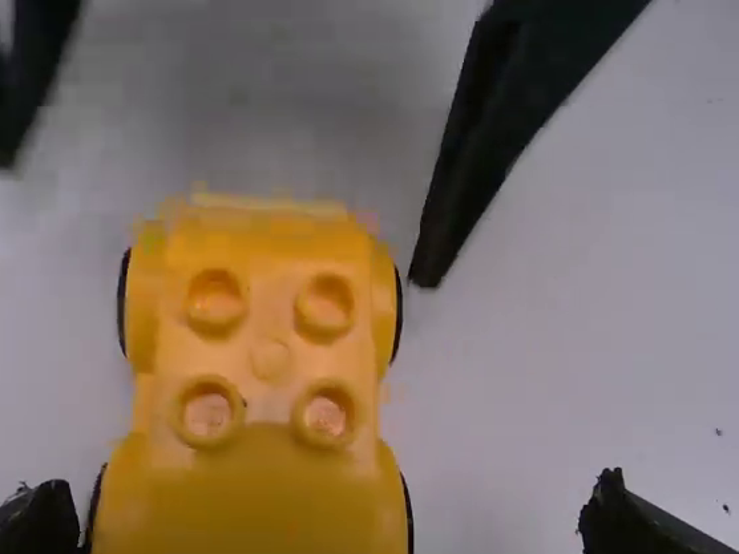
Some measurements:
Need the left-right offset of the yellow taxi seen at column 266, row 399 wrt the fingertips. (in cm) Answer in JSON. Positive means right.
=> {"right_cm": -1.0}
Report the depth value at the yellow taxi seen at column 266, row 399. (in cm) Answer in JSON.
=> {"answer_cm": 8.2}
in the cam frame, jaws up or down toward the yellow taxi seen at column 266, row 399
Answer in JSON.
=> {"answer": "up"}
